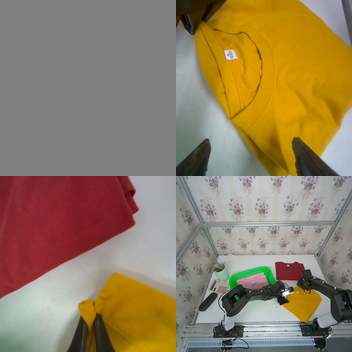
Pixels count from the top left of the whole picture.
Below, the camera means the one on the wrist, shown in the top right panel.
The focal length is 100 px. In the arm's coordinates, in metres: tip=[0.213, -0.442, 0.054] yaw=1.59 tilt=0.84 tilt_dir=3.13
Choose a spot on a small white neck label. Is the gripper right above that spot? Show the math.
Small white neck label: at (230, 54)
Spot straight below the gripper: (252, 139)
Error right in the picture ≈ -0.032 m
Error up in the picture ≈ 0.106 m
Picture right, in the arm's axes = (cos(yaw), sin(yaw)) = (cos(1.59), sin(1.59)) = (-0.019, 1.000)
Picture up, in the arm's axes = (-sin(yaw), cos(yaw)) = (-1.000, -0.019)
Move = error right * picture right + error up * picture up = -0.032 * (-0.019, 1.000) + 0.106 * (-1.000, -0.019) = (-0.105, -0.034) m
New position = tip + move = (0.213, -0.442) + (-0.105, -0.034) = (0.108, -0.476) m
Distance to move = sqrt((-0.105)^2 + (-0.034)^2) = 0.110 m
Lined up (within 0.02 m)? 0.110 >= 0.02, so no
